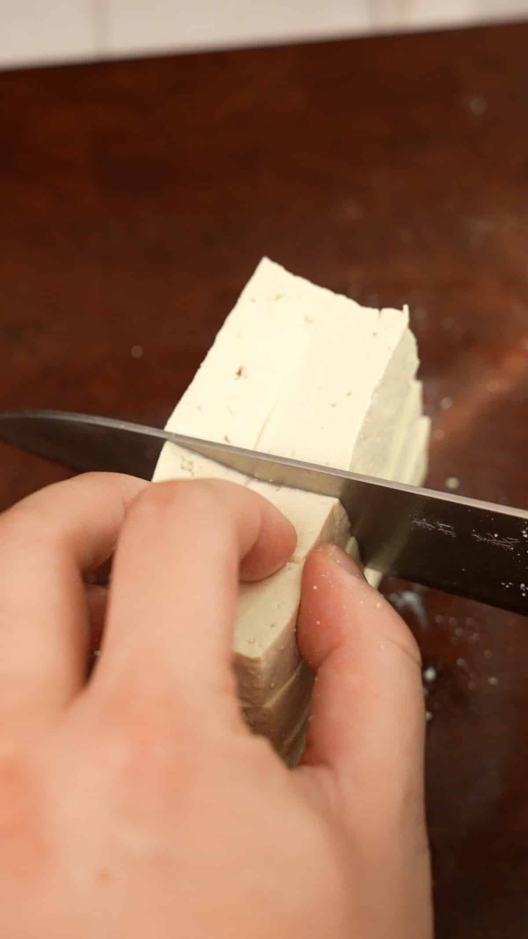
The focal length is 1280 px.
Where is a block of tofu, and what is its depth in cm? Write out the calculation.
Pixel: (311, 416)
Edges: (277, 750), (319, 288)
Size in the image = sqrt((319 - 277)**2 + (750 - 288)**2) = 464 px
Actual size ~ 11.0 cm
Distance from the camera = focal length * actual size / size in the image = 1280 * 11.0 / 464 = 30.3 cm
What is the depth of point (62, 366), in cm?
40.4
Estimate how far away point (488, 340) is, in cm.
39.8
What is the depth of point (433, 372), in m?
0.397
